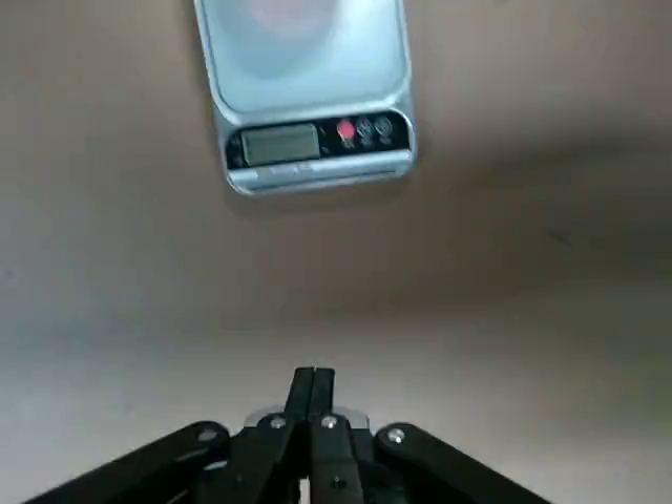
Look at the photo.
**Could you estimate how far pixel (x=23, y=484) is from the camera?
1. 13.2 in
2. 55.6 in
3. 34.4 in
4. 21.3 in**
1. 13.2 in

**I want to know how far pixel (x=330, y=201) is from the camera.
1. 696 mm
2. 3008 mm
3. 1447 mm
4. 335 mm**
4. 335 mm

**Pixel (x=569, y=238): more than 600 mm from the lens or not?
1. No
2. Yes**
1. No

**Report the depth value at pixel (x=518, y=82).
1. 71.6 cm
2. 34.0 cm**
2. 34.0 cm

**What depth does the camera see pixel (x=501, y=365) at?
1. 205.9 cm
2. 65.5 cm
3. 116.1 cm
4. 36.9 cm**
4. 36.9 cm

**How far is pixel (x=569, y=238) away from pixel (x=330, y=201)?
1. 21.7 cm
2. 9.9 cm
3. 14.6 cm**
1. 21.7 cm

